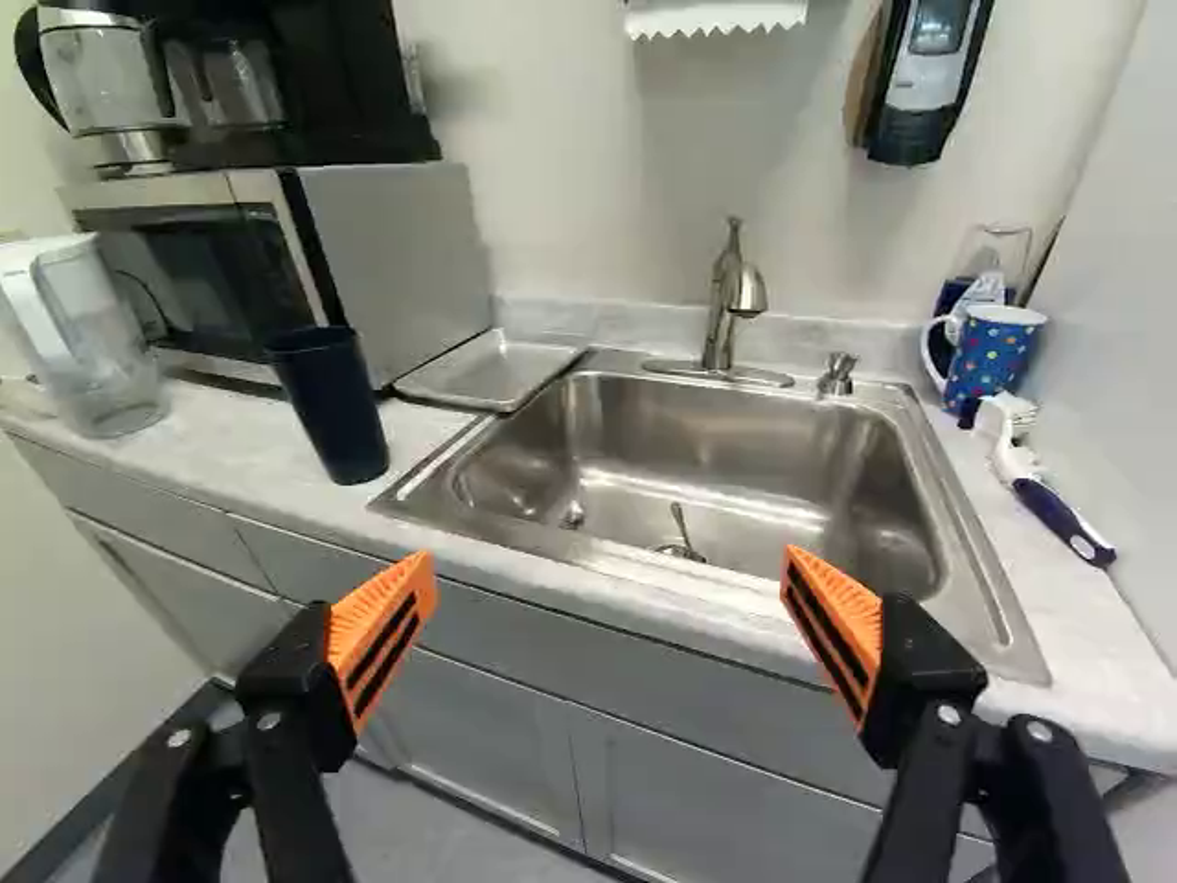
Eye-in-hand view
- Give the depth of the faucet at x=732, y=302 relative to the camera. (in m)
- It's 0.521 m away.
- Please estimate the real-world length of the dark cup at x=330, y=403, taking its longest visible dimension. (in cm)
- Estimated 18.5 cm.
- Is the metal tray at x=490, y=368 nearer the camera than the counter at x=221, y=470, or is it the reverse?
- I'd say the counter.
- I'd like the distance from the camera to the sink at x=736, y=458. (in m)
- It's roughly 0.775 m from the lens.
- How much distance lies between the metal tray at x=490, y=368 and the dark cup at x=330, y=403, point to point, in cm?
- Around 38.0 cm.
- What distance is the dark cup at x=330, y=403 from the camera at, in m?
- About 0.464 m from the camera.
